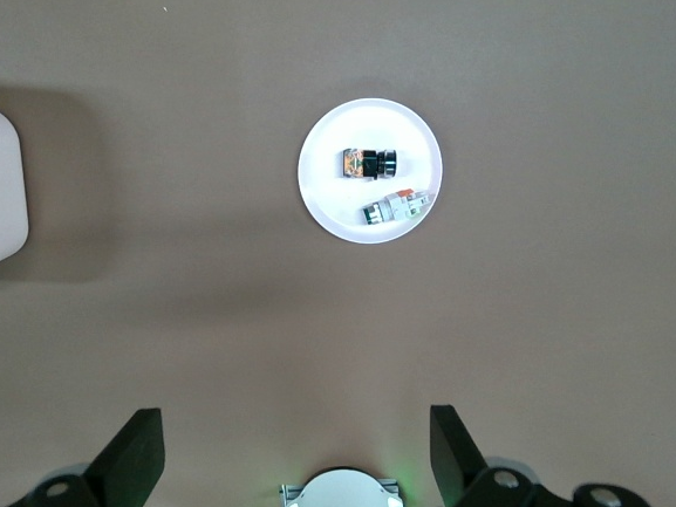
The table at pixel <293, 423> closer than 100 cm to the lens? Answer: Yes.
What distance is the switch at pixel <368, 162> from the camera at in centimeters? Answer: The depth of the switch at pixel <368, 162> is 56.9 cm.
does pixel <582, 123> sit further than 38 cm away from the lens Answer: Yes.
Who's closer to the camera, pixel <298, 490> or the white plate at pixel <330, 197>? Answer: Pixel <298, 490> and the white plate at pixel <330, 197> differ in depth, and the closer of them is the white plate at pixel <330, 197>.
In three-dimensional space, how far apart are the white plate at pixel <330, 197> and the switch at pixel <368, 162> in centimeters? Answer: The distance of the white plate at pixel <330, 197> from the switch at pixel <368, 162> is about 6.9 cm.
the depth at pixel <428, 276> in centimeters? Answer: From the viewpoint of this photo, pixel <428, 276> is 63.7 cm away.
